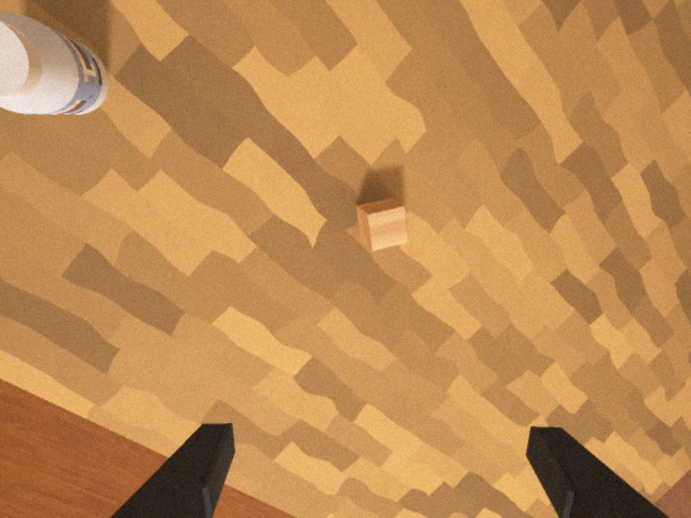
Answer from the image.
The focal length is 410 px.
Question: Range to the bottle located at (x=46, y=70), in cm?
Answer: 17.8 cm, roughly.

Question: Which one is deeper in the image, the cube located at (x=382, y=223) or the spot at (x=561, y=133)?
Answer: The farther one is the spot at (x=561, y=133).

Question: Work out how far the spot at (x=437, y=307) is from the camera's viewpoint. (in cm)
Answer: About 37.4 cm from the camera.

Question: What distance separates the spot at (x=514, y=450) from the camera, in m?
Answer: Looks like 0.469 m.

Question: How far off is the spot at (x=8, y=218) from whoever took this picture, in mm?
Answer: It's roughly 260 mm from the lens.

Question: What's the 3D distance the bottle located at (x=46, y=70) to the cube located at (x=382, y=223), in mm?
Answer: Somewhere around 208 mm.

